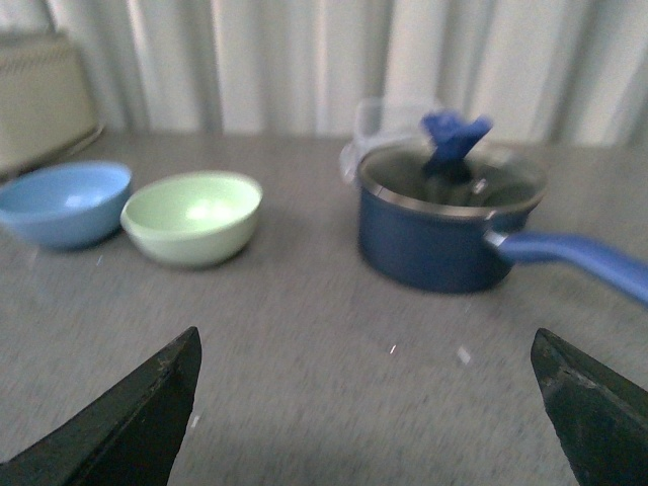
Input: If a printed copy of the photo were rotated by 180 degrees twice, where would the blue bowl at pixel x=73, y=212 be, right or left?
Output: left
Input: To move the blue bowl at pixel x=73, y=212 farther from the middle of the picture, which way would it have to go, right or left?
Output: left
